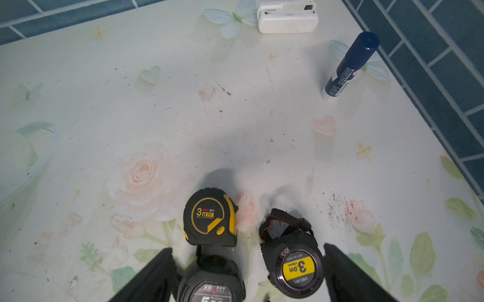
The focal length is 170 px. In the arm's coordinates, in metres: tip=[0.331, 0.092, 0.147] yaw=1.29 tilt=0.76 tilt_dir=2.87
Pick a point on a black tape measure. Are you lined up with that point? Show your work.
Black tape measure: pixel (291, 254)
Going straight down, the gripper lands at: (246, 230)
Gap right in the image ≈ 0.047 m
Gap up in the image ≈ -0.018 m
Image right, in the arm's axes = (cos(yaw), sin(yaw)) = (cos(1.29), sin(1.29)) = (0.277, 0.961)
Image up, in the arm's axes = (-sin(yaw), cos(yaw)) = (-0.961, 0.277)
Move = gap right · image right + gap up · image up = 0.047 · (0.277, 0.961) + (-0.018) · (-0.961, 0.277) = (0.030, 0.040) m
Target = tip + move = (0.331, 0.092) + (0.030, 0.040) = (0.361, 0.132) m
Length of the move = √(0.030² + 0.040²) = 0.050 m
Lined up (within 0.02 m)? 0.050 ≥ 0.02, so no
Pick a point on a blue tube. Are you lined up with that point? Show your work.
Blue tube: pixel (365, 45)
Going straight down, the gripper lands at: (246, 230)
Gap right in the image ≈ 0.135 m
Gap up in the image ≈ 0.192 m
Image right, in the arm's axes = (cos(yaw), sin(yaw)) = (cos(1.29), sin(1.29)) = (0.277, 0.961)
Image up, in the arm's axes = (-sin(yaw), cos(yaw)) = (-0.961, 0.277)
Move = gap right · image right + gap up · image up = 0.135 · (0.277, 0.961) + 0.192 · (-0.961, 0.277) = (-0.147, 0.183) m
Target = tip + move = (0.331, 0.092) + (-0.147, 0.183) = (0.184, 0.275) m
Length of the move = √((-0.147)² + 0.183²) = 0.235 m
Lined up (within 0.02 m)? 0.235 ≥ 0.02, so no
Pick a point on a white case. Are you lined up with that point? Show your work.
White case: pixel (283, 17)
Going straight down, the gripper lands at: (246, 230)
Gap right in the image ≈ 0.061 m
Gap up in the image ≈ 0.325 m
Image right, in the arm's axes = (cos(yaw), sin(yaw)) = (cos(1.29), sin(1.29)) = (0.277, 0.961)
Image up, in the arm's axes = (-sin(yaw), cos(yaw)) = (-0.961, 0.277)
Move = gap right · image right + gap up · image up = 0.061 · (0.277, 0.961) + 0.325 · (-0.961, 0.277) = (-0.295, 0.149) m
Target = tip + move = (0.331, 0.092) + (-0.295, 0.149) = (0.036, 0.241) m
Length of the move = √((-0.295)² + 0.149²) = 0.330 m
Lined up (within 0.02 m)? 0.330 ≥ 0.02, so no
